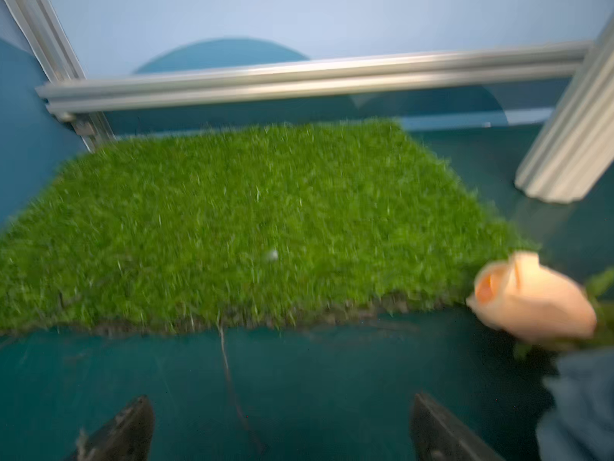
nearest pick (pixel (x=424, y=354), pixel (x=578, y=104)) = pixel (x=424, y=354)
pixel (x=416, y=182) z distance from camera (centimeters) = 27
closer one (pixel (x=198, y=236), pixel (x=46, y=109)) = pixel (x=198, y=236)
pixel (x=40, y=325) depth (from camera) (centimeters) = 16
